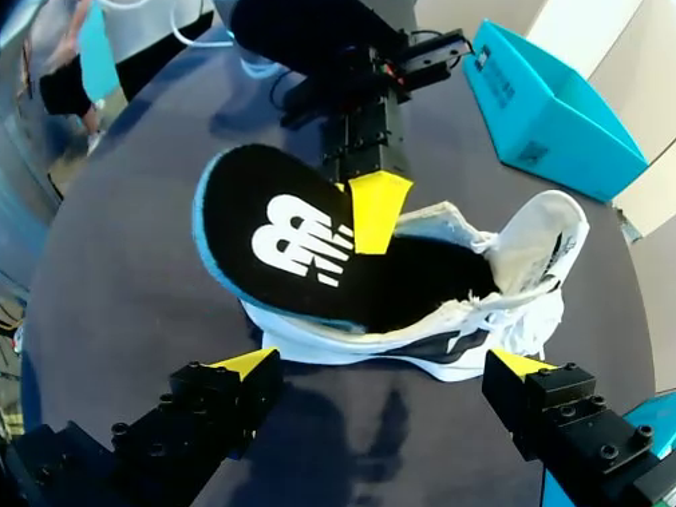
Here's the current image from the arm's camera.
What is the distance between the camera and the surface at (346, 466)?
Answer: 18.2 centimetres
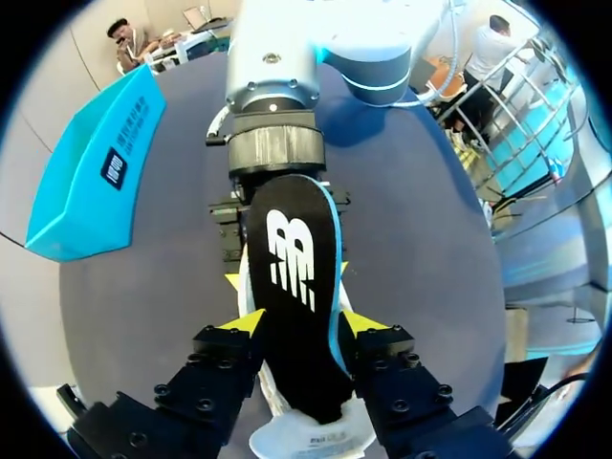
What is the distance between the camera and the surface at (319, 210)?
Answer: 10.7 centimetres
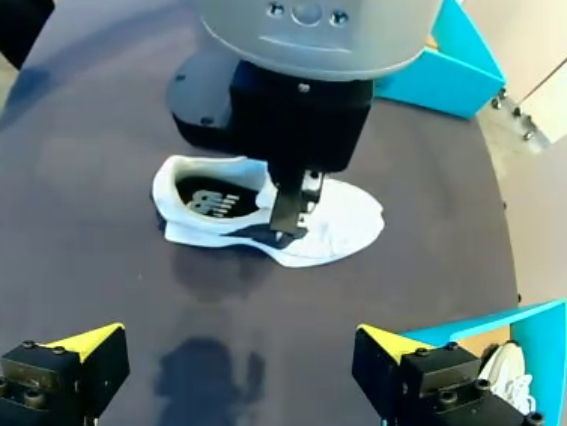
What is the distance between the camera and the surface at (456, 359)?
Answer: 7.2 centimetres
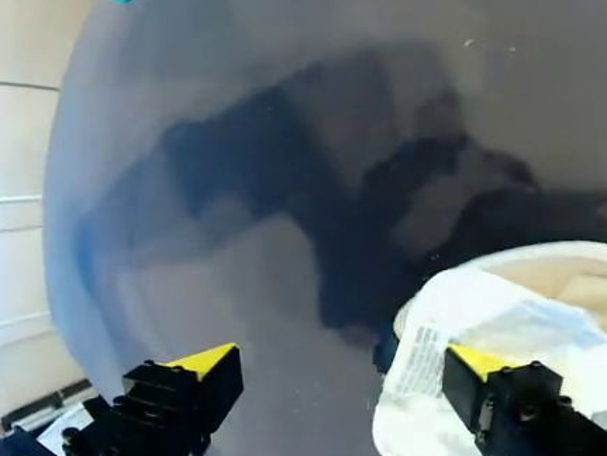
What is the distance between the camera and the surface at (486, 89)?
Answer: 12.7 centimetres
